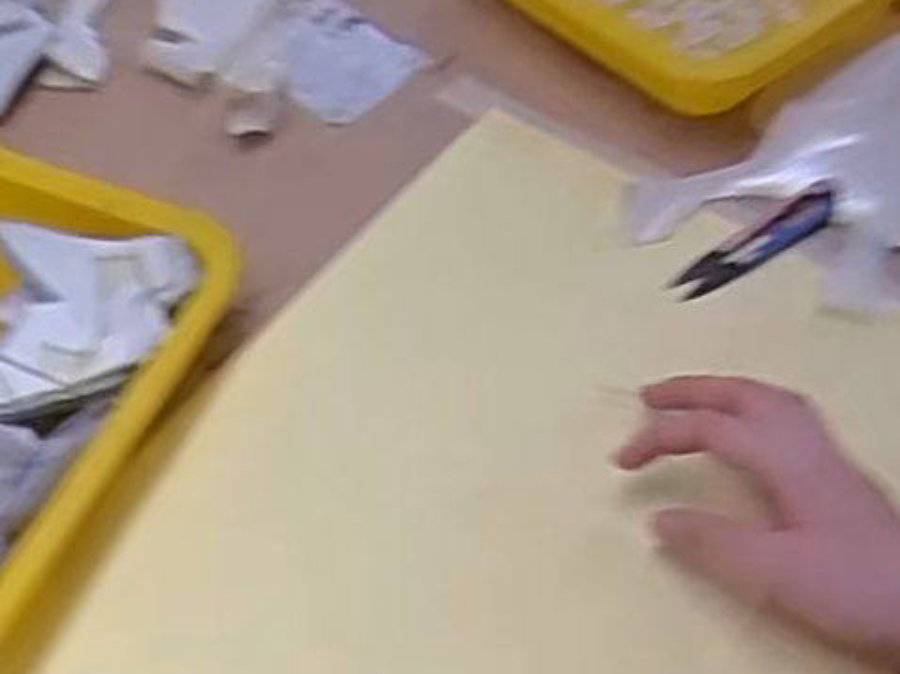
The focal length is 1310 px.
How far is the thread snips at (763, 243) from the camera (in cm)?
63.0
